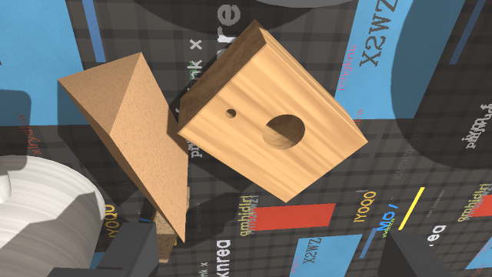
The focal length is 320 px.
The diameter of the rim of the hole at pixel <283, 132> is 1.9 cm.
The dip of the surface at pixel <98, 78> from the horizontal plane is 90 deg.
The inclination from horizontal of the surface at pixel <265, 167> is 0 deg.
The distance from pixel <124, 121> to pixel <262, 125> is 5.5 cm.
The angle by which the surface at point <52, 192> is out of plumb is 0 deg.
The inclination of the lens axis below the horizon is 53 deg.
